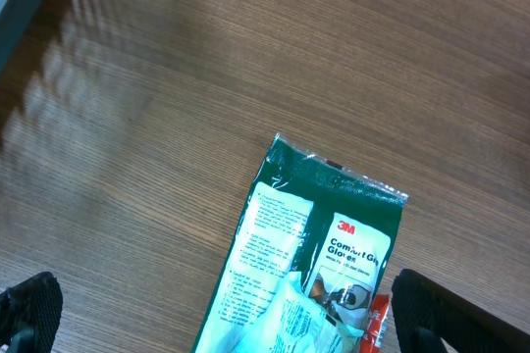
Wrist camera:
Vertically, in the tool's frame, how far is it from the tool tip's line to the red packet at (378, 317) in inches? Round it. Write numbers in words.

Down by six inches

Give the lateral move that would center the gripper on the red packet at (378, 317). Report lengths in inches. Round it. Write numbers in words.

Right by five inches

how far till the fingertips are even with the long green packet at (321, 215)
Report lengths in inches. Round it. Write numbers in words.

Six inches

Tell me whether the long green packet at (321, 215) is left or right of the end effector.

Right

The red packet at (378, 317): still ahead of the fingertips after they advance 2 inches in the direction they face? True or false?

True

